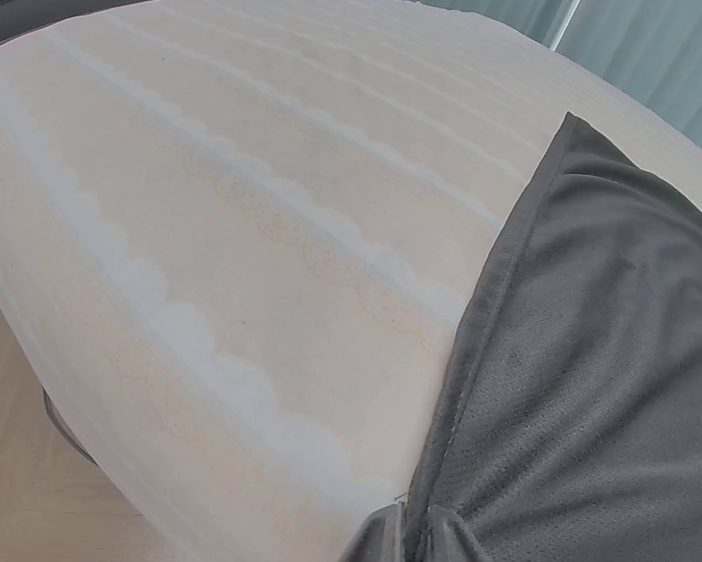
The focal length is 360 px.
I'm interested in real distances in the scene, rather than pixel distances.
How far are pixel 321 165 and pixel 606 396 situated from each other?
179 millimetres

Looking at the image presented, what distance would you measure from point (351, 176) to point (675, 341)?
0.659ft

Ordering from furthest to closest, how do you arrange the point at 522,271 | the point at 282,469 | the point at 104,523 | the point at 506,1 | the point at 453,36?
the point at 506,1, the point at 453,36, the point at 104,523, the point at 522,271, the point at 282,469

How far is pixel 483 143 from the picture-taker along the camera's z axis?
26.6 cm

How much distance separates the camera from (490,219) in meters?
0.19

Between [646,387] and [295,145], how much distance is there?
0.729ft

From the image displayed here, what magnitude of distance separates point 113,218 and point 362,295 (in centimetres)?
11.4

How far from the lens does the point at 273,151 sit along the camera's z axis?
198mm

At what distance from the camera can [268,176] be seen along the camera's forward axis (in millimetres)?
181

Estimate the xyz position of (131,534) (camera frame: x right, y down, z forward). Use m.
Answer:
(-0.309, 0.322, 0.380)

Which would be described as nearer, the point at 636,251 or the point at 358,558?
the point at 358,558

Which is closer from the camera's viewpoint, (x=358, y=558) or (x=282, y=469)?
(x=358, y=558)

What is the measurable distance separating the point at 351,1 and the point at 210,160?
69.4cm

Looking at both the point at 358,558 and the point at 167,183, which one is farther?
the point at 167,183

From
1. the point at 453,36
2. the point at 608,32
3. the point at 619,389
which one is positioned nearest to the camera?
the point at 619,389

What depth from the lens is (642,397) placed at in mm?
120

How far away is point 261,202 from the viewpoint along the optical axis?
16.6 cm

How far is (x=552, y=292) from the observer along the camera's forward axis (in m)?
0.15

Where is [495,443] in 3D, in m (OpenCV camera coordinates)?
(0.046, 0.052, 0.102)

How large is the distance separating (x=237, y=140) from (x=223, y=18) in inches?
13.25

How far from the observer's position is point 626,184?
10.03 inches

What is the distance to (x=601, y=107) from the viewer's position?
22.32 inches

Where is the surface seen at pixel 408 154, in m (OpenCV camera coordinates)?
(0.035, -0.081, 0.224)
